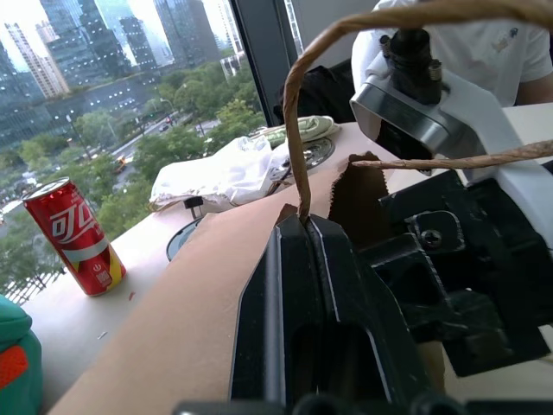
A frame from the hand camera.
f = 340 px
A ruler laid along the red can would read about 153 millimetres.
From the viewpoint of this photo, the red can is 414 millimetres away.
